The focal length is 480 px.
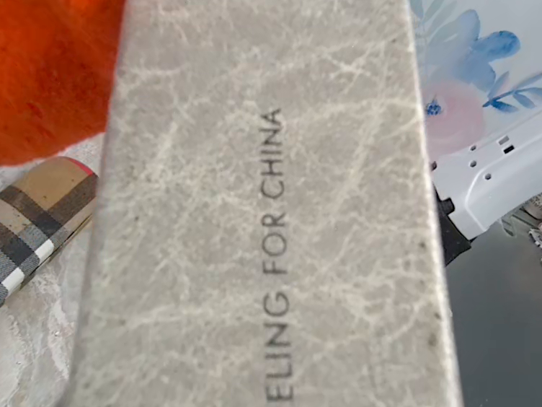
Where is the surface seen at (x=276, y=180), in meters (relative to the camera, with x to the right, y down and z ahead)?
(0.001, -0.004, 0.095)

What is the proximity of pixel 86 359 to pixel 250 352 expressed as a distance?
0.027m

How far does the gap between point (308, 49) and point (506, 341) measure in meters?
0.605

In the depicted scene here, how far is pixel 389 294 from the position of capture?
3.34 inches

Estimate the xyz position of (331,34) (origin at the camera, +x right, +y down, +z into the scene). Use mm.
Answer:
(14, -36, 112)

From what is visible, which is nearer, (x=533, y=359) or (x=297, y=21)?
(x=297, y=21)

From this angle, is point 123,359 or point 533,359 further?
point 533,359

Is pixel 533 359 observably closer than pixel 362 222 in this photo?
No

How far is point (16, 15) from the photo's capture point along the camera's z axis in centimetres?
13.3

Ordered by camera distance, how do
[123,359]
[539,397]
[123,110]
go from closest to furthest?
[123,359] < [123,110] < [539,397]

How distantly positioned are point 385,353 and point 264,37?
69mm

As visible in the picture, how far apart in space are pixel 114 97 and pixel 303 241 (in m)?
0.050

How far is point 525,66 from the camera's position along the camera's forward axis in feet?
2.279

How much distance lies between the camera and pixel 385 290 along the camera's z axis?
0.085 m

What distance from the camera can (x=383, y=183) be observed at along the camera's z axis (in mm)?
96

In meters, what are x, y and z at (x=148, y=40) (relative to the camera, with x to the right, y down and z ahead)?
(-0.027, -0.034, 0.108)

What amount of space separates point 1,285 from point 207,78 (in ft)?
1.040

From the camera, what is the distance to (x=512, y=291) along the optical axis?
0.683 meters

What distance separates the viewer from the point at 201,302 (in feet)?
0.274

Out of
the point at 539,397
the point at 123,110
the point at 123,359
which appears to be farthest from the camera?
the point at 539,397

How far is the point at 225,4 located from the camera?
4.47 inches

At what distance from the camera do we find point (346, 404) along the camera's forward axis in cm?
7.5
